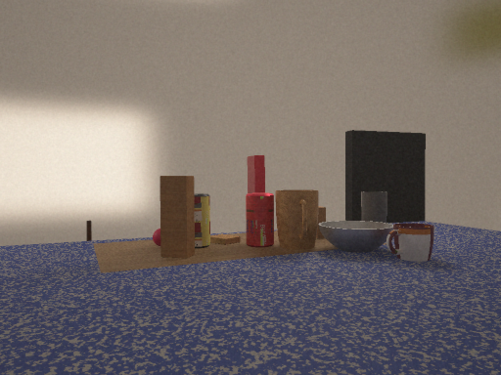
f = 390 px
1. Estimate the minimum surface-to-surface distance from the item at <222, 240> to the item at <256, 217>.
Approximately 31 mm
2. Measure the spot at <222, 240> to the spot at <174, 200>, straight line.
Approximately 199 mm
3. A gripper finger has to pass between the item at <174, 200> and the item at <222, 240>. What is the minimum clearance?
Approximately 125 mm
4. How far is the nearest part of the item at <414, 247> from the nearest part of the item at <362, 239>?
Approximately 10 mm
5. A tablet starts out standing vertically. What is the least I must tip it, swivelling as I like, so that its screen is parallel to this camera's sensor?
Approximately 1 deg
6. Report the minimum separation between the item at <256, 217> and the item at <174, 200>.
Approximately 141 mm
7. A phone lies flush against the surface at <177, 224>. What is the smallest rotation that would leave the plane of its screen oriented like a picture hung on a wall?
Approximately 0 deg
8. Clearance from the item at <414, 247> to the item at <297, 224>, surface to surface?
Approximately 160 mm
